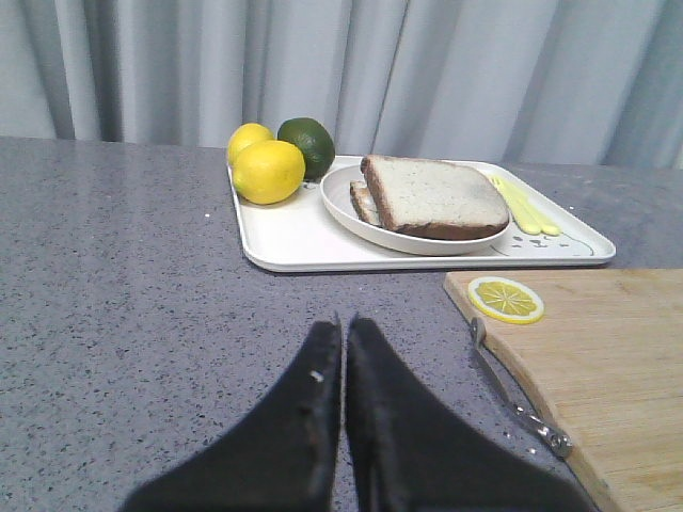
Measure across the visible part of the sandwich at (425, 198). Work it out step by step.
Actual size ≈ 15.7 cm
Endpoints: (351, 192), (506, 205)
Size in the image = √((506 - 351)² + (205 - 192)²) = 156 px
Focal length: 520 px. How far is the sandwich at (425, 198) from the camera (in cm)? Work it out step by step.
Depth = focal length · actual size / size in the image = 520 · 15.7 / 156 = 52.3 cm
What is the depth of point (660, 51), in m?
0.841
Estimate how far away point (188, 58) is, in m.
0.653
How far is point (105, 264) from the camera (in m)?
0.411
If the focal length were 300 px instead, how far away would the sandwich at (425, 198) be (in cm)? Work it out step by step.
Depth = focal length · actual size / size in the image = 300 · 15.7 / 156 = 30.2 cm
